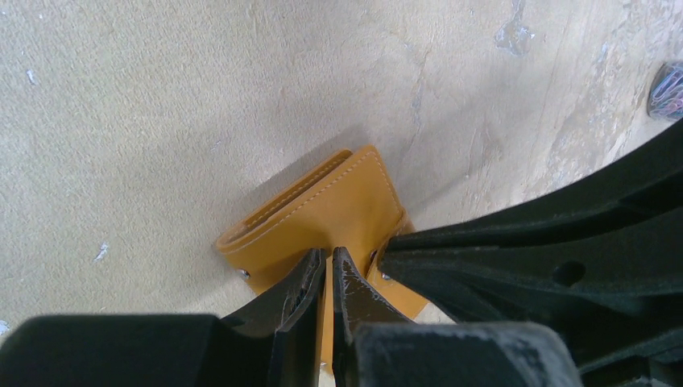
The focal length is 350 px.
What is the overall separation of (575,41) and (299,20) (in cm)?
20.9

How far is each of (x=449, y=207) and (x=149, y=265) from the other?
165 millimetres

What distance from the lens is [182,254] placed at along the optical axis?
137 mm

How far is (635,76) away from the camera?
29.9 centimetres

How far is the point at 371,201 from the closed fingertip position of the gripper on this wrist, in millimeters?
32

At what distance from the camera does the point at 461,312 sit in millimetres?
150

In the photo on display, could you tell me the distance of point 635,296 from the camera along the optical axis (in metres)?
0.091

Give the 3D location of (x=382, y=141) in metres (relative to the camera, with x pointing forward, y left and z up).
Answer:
(0.174, -0.018, 0.028)

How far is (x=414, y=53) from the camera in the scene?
16.9 cm

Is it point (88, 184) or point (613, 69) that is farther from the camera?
point (613, 69)

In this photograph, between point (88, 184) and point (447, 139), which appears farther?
point (447, 139)

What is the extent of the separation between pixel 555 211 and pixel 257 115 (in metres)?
0.115

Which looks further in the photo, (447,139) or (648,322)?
(447,139)

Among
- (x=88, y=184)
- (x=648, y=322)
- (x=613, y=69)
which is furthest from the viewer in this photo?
(x=613, y=69)

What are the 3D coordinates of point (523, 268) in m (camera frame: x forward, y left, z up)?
(0.110, -0.057, -0.023)

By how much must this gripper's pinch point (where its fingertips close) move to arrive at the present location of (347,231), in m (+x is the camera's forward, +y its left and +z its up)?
(0.009, -0.008, 0.009)

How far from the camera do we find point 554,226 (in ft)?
0.382

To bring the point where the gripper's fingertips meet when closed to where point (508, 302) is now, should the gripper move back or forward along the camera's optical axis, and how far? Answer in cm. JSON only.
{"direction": "back", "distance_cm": 2.1}

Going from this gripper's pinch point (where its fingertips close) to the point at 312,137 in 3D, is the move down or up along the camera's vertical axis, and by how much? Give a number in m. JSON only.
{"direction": "up", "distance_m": 0.051}

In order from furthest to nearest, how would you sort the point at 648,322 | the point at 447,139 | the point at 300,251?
the point at 447,139
the point at 300,251
the point at 648,322

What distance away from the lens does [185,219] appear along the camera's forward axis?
13.4 centimetres

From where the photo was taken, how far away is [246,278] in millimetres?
140

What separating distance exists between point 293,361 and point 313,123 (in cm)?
10.6

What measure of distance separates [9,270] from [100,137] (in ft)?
0.166

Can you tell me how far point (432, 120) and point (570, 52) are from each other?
134 millimetres

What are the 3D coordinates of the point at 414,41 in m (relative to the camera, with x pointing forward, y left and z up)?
(0.167, -0.033, 0.075)

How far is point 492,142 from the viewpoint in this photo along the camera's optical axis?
0.724ft
